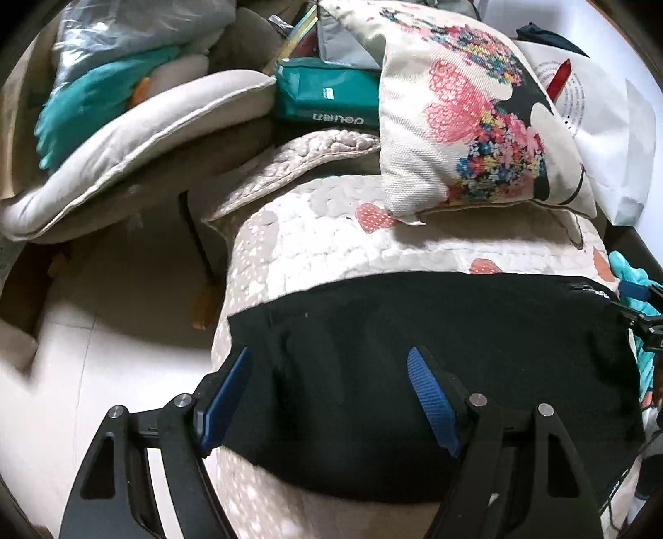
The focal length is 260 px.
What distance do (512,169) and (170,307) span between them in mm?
684

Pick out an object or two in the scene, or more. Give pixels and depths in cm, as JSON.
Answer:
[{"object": "black pants", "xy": [373, 345], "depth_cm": 15.5}, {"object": "beige cushion", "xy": [137, 145], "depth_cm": 16.4}, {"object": "teal box", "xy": [327, 99], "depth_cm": 24.4}, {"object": "flowered cushion", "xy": [468, 111], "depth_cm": 15.8}, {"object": "quilted cream seat cover", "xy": [331, 248], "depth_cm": 21.2}]

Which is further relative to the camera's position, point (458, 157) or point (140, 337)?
point (140, 337)

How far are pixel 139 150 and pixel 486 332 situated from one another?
1.050 feet

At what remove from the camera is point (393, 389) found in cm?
14.0

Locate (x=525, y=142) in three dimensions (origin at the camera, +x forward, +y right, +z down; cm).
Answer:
(16.5, 18.9, -13.2)

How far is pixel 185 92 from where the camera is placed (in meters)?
0.18

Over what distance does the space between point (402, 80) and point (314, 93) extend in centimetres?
11.9

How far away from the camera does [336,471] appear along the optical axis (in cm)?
10.1

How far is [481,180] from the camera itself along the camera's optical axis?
0.18 metres

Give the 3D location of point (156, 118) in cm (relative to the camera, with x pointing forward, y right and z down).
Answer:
(16.6, -16.8, -15.5)

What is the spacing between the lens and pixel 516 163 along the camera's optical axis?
172mm

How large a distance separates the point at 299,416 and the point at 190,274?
58.3 cm

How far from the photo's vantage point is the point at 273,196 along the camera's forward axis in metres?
0.25

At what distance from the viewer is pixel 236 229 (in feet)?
0.85

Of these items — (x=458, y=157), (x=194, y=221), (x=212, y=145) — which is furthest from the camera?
(x=194, y=221)

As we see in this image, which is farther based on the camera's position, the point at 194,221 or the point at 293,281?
the point at 194,221

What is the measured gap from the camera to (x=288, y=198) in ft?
0.81
